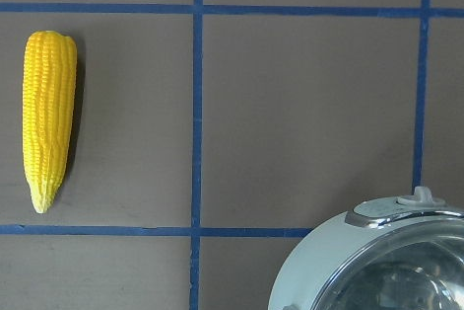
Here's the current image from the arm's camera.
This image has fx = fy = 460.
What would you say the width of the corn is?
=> 0.047 metres.
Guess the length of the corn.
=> 0.183 metres.
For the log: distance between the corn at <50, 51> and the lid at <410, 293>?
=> 0.428 metres.
